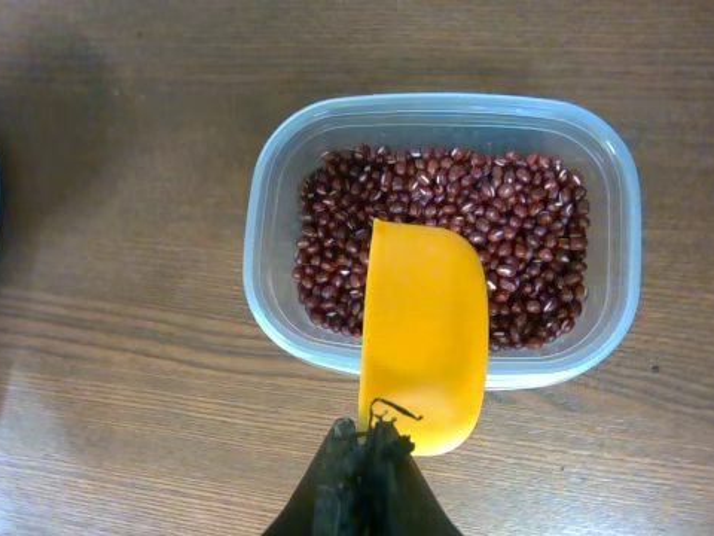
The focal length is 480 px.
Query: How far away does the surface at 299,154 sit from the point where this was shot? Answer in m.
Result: approximately 0.22 m
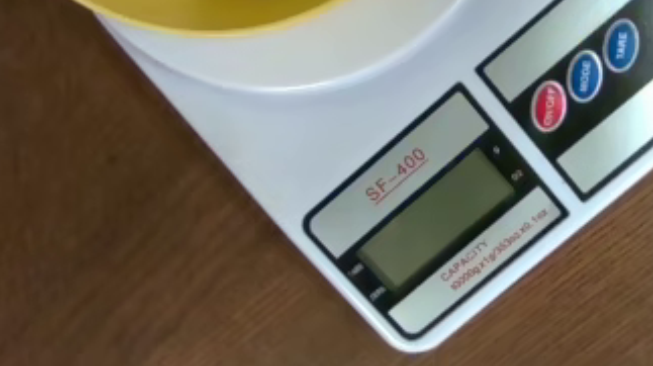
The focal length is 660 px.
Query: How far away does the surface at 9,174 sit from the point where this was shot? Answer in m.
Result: approximately 0.25 m
